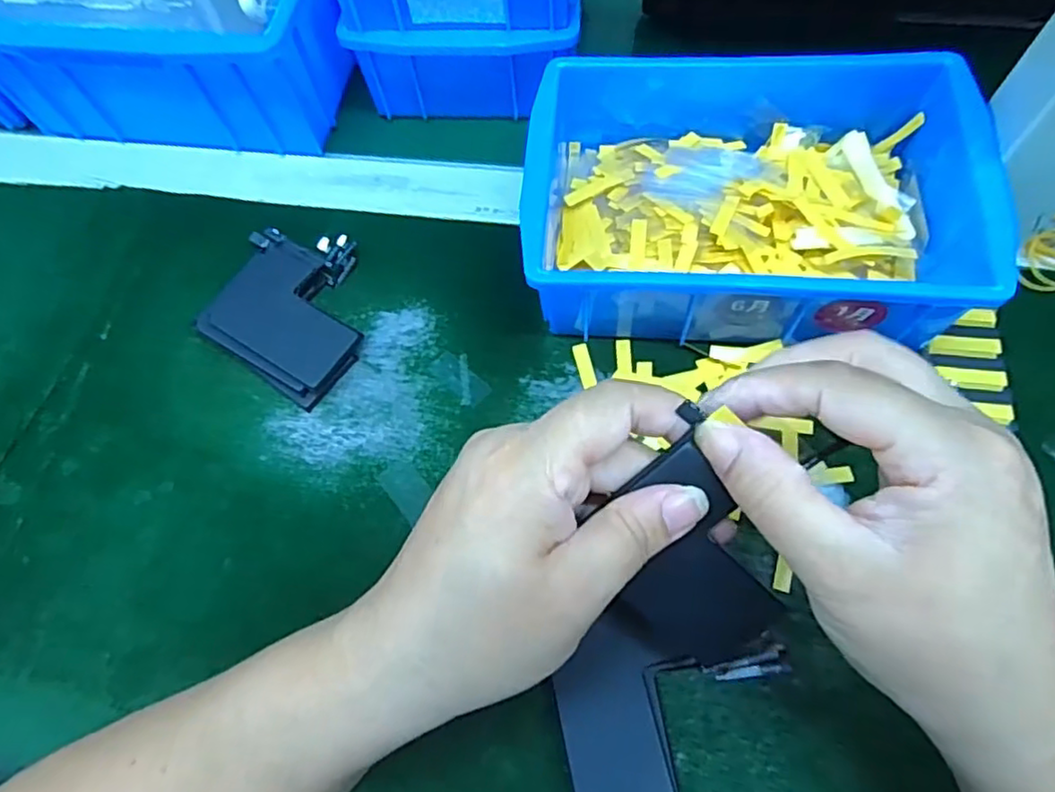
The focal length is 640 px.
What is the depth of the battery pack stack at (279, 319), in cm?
34.2
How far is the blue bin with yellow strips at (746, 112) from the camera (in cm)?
31.8
